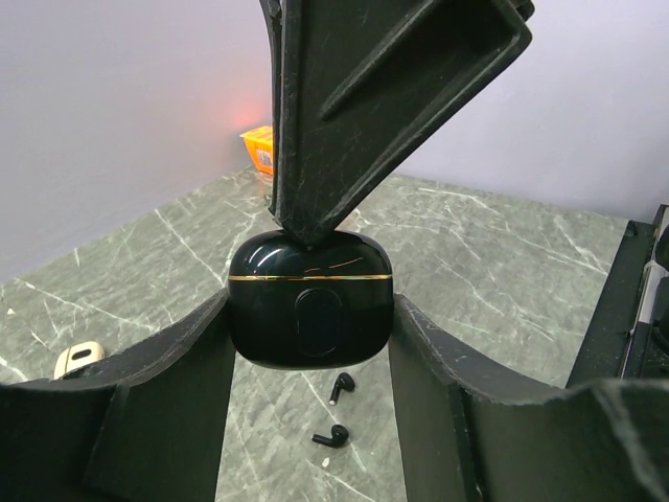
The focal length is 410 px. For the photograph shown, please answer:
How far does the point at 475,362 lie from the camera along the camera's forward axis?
86mm

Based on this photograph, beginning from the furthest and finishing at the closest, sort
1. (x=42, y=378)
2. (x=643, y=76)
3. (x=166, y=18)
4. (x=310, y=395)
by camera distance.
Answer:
(x=166, y=18), (x=643, y=76), (x=42, y=378), (x=310, y=395)

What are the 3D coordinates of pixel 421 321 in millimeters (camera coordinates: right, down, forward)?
(25, 19, 114)

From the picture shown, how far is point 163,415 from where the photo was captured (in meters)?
0.079

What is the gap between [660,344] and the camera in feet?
1.256

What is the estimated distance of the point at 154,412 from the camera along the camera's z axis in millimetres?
75

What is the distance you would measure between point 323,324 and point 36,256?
687mm

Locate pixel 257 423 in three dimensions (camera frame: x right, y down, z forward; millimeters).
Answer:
(-67, 151, 364)

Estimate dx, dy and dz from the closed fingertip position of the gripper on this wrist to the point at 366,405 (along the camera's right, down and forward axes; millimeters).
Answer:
(36, 119, 218)

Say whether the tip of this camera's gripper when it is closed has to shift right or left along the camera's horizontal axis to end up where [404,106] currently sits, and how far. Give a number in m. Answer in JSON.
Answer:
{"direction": "right", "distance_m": 0.025}

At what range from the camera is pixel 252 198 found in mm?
753

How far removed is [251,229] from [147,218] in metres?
0.218

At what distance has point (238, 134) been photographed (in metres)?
0.864

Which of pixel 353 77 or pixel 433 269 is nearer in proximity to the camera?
pixel 353 77

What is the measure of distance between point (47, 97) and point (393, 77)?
662 millimetres

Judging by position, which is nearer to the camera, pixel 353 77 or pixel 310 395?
pixel 353 77

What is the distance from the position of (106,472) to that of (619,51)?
0.673m

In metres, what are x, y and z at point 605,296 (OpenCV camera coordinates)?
(0.305, 0.048, 0.454)

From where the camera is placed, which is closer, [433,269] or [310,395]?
[310,395]

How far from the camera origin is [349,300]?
12.4 centimetres

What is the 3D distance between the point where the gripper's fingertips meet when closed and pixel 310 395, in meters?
0.261

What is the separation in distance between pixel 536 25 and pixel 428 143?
9.84 inches

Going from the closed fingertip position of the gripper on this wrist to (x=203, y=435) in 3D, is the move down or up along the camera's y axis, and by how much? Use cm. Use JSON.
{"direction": "down", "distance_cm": 2.9}

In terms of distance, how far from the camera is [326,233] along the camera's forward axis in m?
0.119

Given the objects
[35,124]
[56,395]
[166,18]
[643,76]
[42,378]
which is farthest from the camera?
[166,18]

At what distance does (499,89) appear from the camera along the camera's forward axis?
24.80 inches

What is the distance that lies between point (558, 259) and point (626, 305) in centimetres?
9.3
